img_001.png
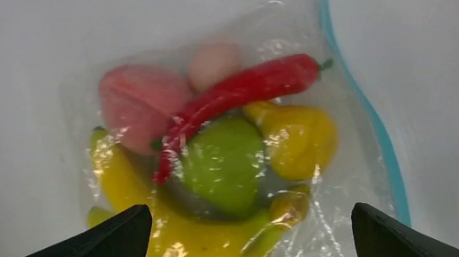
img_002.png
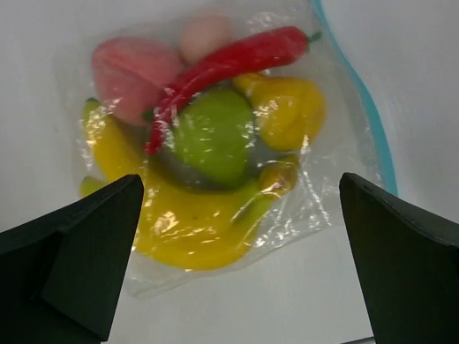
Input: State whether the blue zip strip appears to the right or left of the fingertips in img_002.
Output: Right
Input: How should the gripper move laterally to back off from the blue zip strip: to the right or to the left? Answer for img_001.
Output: Left
